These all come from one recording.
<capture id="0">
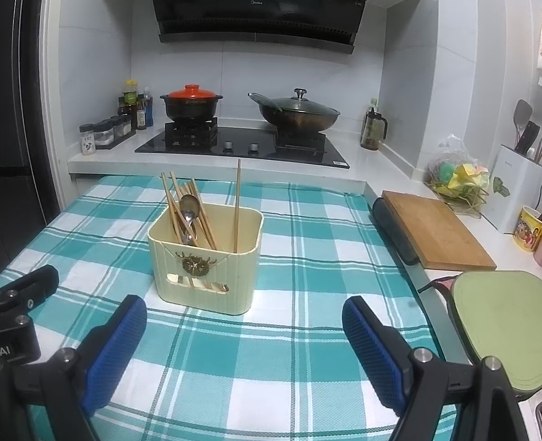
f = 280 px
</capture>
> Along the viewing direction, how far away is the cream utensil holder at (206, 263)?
0.359m
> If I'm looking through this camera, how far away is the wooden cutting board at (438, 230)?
0.552m
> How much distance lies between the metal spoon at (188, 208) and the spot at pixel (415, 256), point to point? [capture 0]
0.434m
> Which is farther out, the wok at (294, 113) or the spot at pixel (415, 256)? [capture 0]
the wok at (294, 113)
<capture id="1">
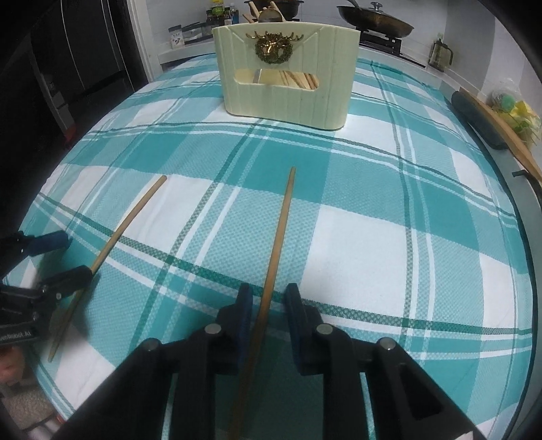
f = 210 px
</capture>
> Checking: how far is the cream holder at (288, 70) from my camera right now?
0.161m
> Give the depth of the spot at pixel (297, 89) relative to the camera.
0.178m
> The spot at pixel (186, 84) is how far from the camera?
0.334m
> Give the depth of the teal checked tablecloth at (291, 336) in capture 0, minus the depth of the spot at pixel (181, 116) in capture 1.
0.140m
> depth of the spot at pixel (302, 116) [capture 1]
0.205m
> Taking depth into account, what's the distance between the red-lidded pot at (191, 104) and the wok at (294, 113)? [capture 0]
0.381m
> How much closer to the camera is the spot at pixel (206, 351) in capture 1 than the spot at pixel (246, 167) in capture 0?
0.755m
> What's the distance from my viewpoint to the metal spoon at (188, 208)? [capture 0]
0.432m
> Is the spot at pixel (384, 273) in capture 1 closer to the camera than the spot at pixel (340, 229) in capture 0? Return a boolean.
true
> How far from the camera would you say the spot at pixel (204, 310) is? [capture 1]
0.121m
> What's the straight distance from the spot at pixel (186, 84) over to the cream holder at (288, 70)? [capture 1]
0.302m
